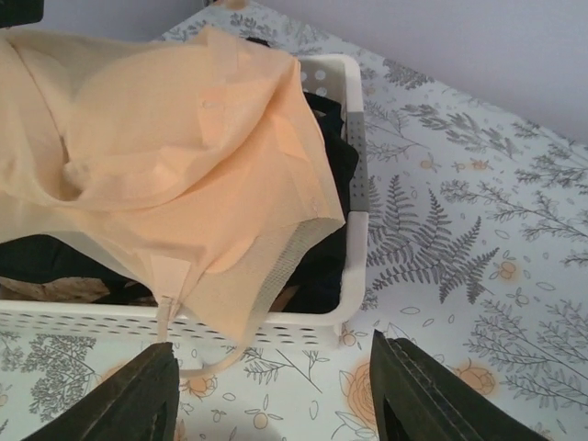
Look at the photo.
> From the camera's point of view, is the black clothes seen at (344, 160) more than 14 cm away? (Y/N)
Y
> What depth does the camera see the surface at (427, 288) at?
27.9 cm
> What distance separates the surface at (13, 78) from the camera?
21.9 cm
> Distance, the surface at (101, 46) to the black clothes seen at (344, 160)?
16.2 cm
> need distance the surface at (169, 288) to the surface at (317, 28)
39.4 cm
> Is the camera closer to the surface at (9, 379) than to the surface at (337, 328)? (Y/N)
N
